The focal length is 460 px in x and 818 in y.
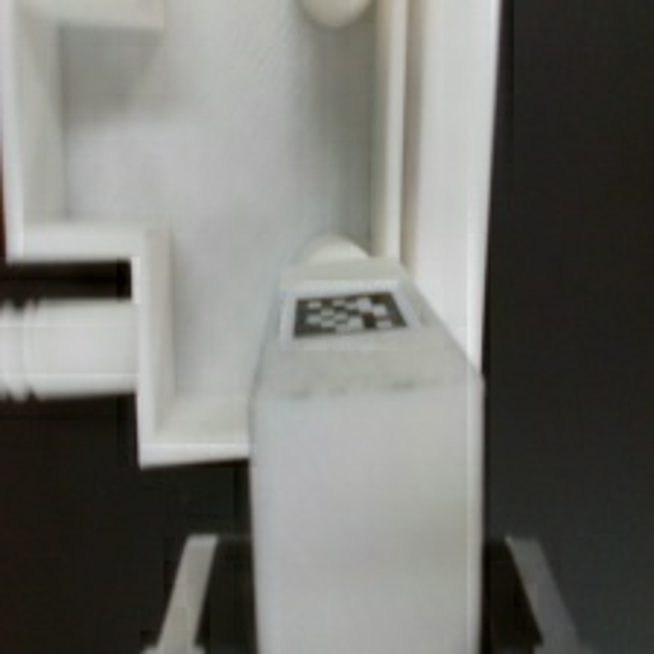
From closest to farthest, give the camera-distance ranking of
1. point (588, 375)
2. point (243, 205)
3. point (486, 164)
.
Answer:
point (486, 164) → point (243, 205) → point (588, 375)

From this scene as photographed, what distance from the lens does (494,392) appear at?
16.7 cm

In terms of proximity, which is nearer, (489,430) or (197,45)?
(197,45)

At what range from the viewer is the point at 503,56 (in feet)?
0.508

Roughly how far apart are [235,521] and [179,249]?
5.6 cm

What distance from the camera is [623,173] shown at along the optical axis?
165 millimetres

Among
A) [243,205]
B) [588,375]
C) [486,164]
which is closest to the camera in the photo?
[486,164]

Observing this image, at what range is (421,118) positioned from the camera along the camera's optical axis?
0.409 feet

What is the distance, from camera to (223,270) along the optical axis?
5.91 inches

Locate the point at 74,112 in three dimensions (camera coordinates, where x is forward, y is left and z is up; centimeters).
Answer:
(13.8, 7.7, 3.5)

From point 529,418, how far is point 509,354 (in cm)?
1.7

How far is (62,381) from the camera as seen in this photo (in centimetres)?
13.3

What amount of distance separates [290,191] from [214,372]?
42 mm

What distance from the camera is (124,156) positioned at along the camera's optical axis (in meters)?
0.142

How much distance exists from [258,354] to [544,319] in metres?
0.102

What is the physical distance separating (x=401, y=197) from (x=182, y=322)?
74 millimetres

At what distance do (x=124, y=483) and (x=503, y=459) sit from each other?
13.4 cm

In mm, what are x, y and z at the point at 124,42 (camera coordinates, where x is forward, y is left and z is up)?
(138, 62, 47)

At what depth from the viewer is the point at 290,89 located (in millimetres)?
146

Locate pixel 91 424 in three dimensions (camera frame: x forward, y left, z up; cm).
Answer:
(15.1, 7.8, -1.9)

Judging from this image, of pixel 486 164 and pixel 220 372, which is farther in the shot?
pixel 220 372

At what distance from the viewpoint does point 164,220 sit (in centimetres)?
14.6
